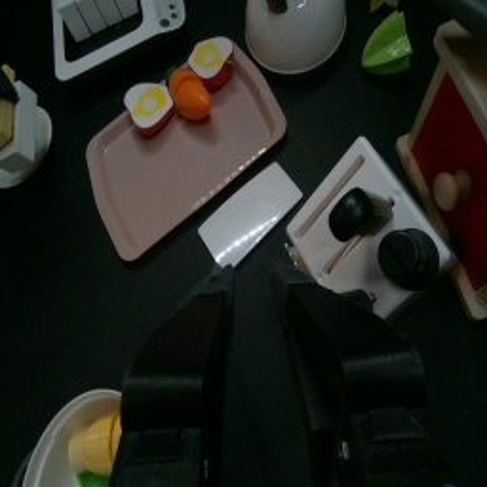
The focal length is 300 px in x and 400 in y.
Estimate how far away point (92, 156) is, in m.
0.379
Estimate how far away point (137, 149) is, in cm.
38.1
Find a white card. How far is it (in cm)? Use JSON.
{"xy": [252, 214], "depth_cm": 32.8}
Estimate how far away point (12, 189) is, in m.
0.393
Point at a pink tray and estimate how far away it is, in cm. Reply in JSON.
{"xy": [181, 172], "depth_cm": 35.9}
